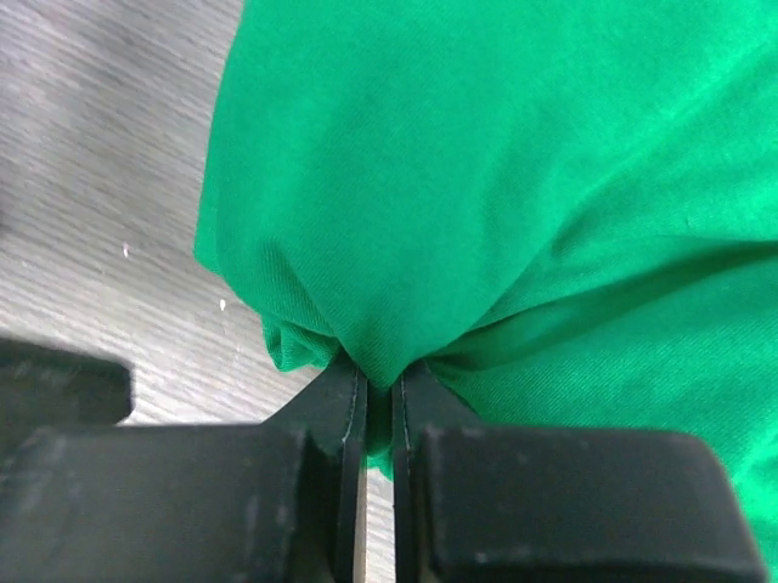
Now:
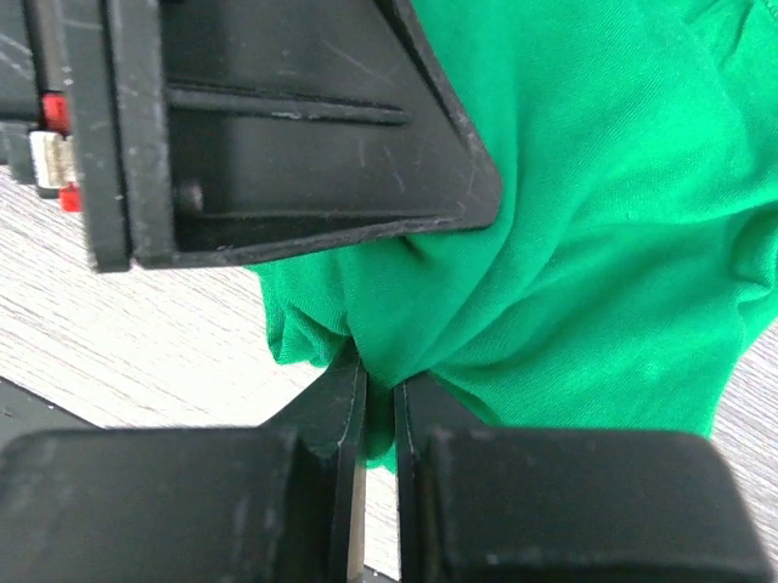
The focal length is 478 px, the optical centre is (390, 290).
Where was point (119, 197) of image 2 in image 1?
moved
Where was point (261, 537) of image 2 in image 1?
on the gripper
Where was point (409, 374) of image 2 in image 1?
on the gripper
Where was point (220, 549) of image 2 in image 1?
on the gripper
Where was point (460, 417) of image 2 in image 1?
on the gripper
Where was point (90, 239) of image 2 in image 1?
moved
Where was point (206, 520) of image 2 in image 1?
on the gripper
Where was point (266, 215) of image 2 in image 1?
moved
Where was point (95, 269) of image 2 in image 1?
moved
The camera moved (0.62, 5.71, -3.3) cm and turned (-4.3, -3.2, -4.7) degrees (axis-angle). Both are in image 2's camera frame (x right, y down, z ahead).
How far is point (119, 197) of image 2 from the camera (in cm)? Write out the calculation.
Match in image 1: it moved, so can't triangulate
Depth by eye ≈ 6.1 cm
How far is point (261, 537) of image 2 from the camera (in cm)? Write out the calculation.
Match in image 1: it moves with the camera, so can't triangulate
Depth by eye ≈ 3.6 cm
